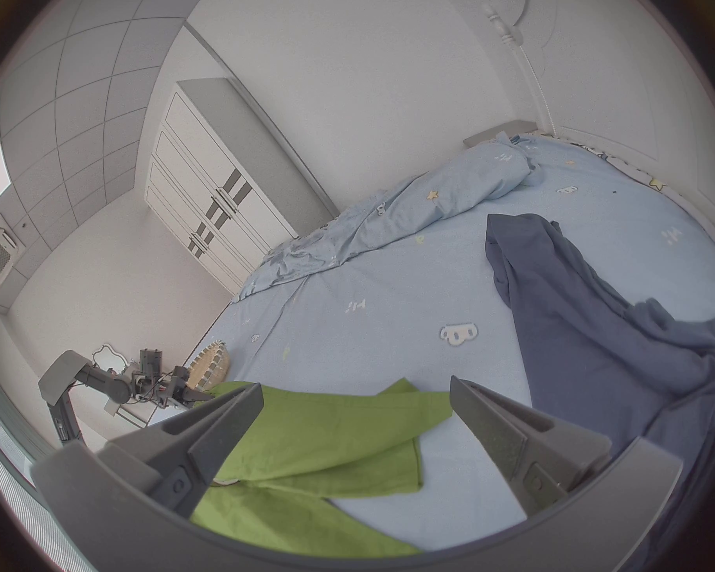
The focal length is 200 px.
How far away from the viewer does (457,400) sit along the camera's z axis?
0.263ft

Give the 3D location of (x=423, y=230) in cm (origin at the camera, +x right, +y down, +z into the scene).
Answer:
(17.5, -14.7, 51.7)

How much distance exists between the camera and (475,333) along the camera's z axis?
242 mm

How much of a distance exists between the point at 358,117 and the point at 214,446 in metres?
1.642

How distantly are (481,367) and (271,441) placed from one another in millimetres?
310

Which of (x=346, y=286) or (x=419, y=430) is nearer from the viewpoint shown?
(x=419, y=430)

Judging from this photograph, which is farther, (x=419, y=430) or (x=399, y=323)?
(x=399, y=323)

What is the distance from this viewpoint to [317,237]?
0.940 meters

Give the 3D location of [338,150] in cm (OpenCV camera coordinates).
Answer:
(-13.7, -102.3, 135.1)

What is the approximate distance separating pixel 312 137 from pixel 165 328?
10.344ft

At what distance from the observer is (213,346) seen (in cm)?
63.0

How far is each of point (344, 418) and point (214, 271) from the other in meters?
2.461

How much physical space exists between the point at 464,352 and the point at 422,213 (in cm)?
39.1

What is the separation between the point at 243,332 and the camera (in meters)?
0.716

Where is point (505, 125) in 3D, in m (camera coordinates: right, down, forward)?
(0.925, -0.985, 0.865)

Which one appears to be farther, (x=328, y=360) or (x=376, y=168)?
(x=376, y=168)

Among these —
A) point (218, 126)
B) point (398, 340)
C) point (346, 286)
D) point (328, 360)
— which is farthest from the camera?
point (218, 126)

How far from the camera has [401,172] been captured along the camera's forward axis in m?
1.350

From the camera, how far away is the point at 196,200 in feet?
4.455

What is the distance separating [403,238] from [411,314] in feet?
0.912

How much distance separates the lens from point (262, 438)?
0.254m

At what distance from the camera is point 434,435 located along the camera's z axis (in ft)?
0.589

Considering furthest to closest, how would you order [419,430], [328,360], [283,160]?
[283,160]
[328,360]
[419,430]
